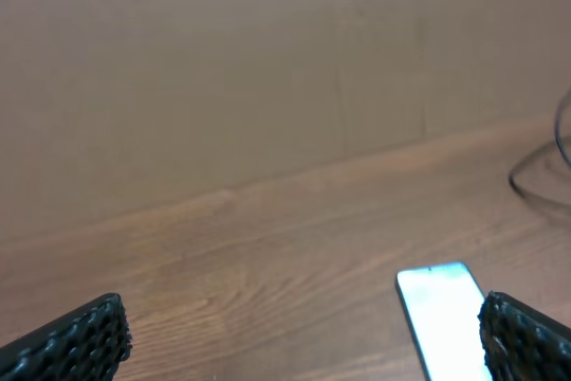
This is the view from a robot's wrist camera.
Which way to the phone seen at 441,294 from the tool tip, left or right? right
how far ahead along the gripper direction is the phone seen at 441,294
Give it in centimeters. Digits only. 19.0
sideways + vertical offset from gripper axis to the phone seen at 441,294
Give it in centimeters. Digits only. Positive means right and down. 14.8, 17.0
